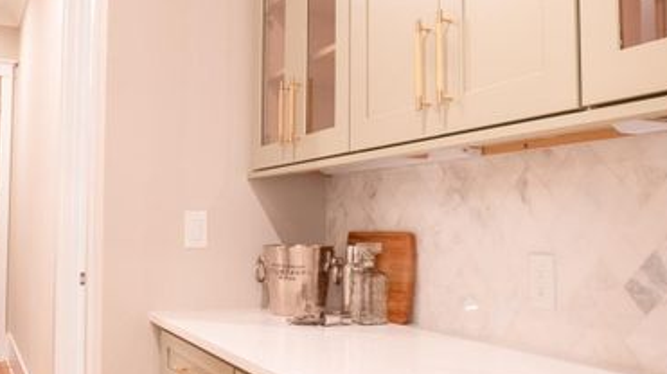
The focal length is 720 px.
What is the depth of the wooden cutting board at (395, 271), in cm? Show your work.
Edges: (394, 229), (394, 324)
True size ≈ 27.6 cm
Apparent size = 324 - 229 = 95 px
Distance = focal length * true size / apparent size = 720 * 27.6 / 95 = 209.2 cm
